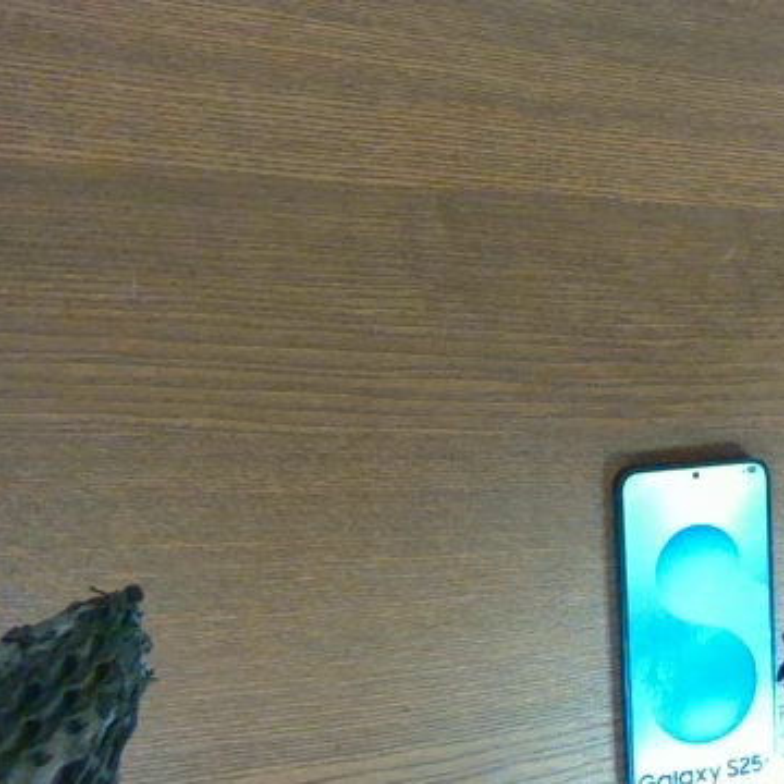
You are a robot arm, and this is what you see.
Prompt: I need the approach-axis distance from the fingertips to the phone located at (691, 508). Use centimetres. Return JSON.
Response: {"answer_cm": 19.5}

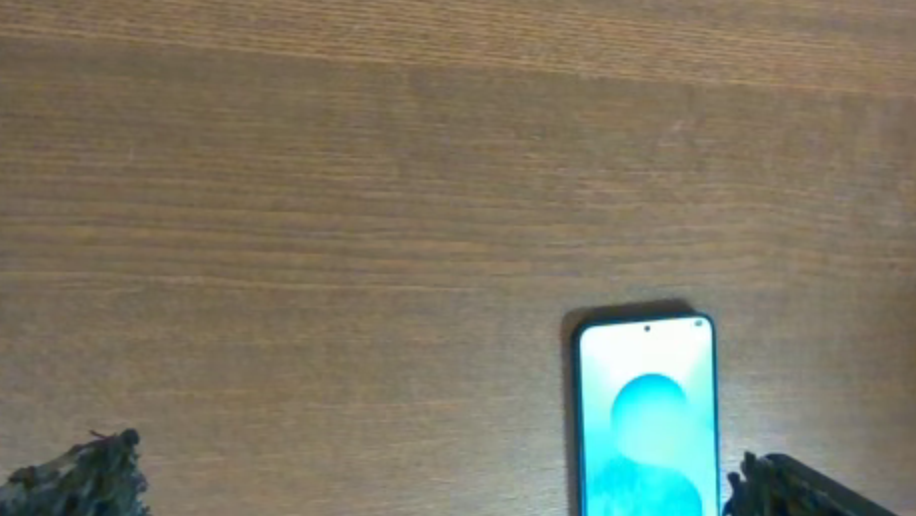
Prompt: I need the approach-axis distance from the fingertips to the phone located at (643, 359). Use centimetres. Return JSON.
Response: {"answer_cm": 19.5}

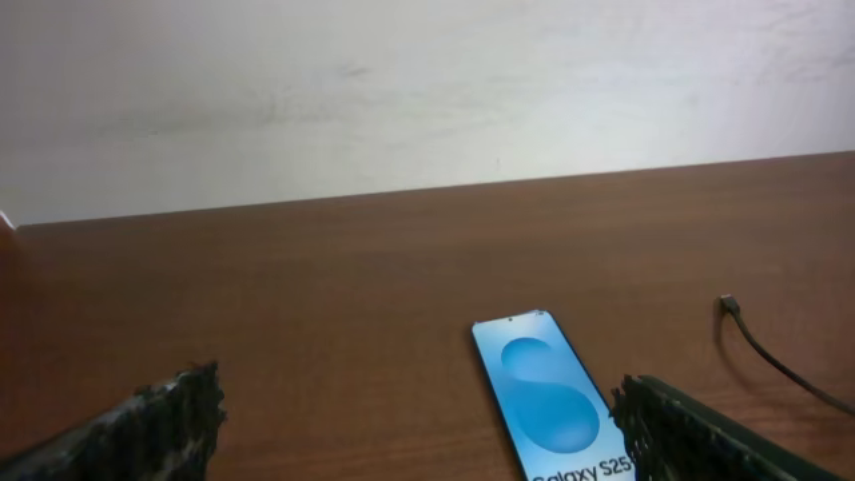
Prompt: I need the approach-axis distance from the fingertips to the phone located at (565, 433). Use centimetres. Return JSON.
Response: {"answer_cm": 13.7}

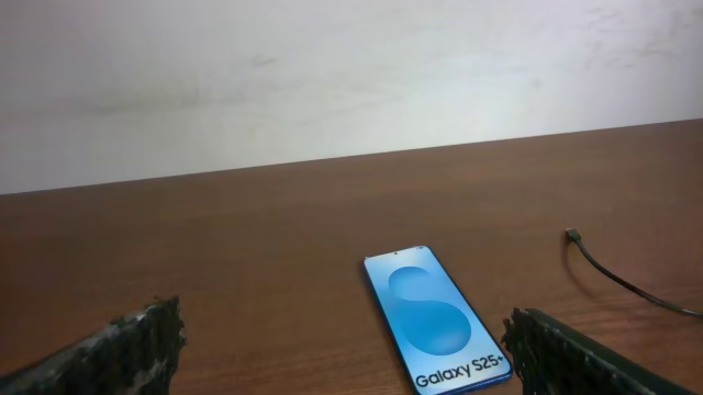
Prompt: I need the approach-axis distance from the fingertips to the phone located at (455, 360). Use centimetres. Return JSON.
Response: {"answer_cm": 11.8}

